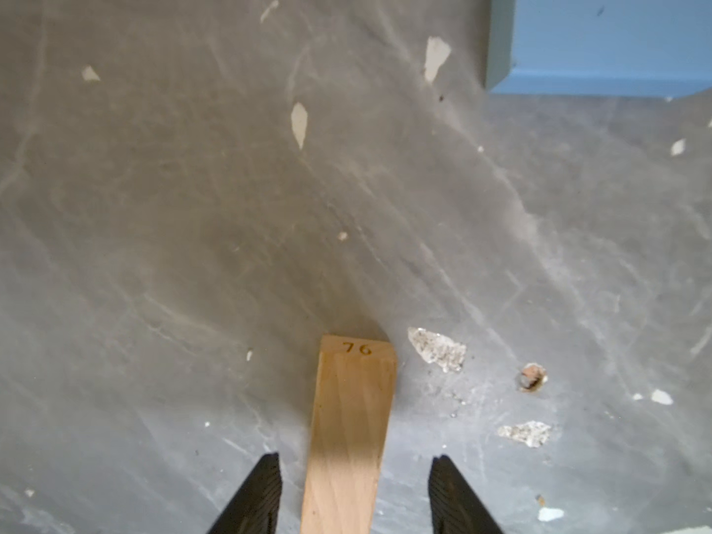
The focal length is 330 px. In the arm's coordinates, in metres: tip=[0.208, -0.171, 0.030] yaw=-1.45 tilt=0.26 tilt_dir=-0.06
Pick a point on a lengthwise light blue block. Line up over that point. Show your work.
Lengthwise light blue block: at (621, 48)
Going straight down, the gripper lands at: (348, 449)
Gap right in the image ≈ 0.071 m
Gap up in the image ≈ 0.108 m
Image right, in the arm's axes = (cos(yaw), sin(yaw)) = (cos(-1.45), sin(-1.45)) = (0.121, -0.993)
Image up, in the arm's axes = (-sin(yaw), cos(yaw)) = (0.993, 0.121)
Move = gap right · image right + gap up · image up = 0.071 · (0.121, -0.993) + 0.108 · (0.993, 0.121) = (0.116, -0.057) m
New position = tip + move = (0.208, -0.171) + (0.116, -0.057) = (0.324, -0.228) m
Length of the move = √(0.116² + (-0.057)²) = 0.129 m
Lined up before moving (within 0.02 m)? 0.129 ≥ 0.02, so no
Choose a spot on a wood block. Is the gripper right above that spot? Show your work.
Wood block: at (355, 362)
Going straight down, the gripper lands at: (348, 449)
Gap right in the image ≈ 0.002 m
Gap up in the image ≈ 0.028 m
Image right, in the arm's axes = (cos(yaw), sin(yaw)) = (cos(-1.45), sin(-1.45)) = (0.121, -0.993)
Image up, in the arm's axes = (-sin(yaw), cos(yaw)) = (0.993, 0.121)
Move = gap right · image right + gap up · image up = 0.002 · (0.121, -0.993) + 0.028 · (0.993, 0.121) = (0.028, 0.001) m
New position = tip + move = (0.208, -0.171) + (0.028, 0.001) = (0.236, -0.170) m
Length of the move = √(0.028² + 0.001²) = 0.028 m
Lined up (within 0.02 m)? 0.028 ≥ 0.02, so no
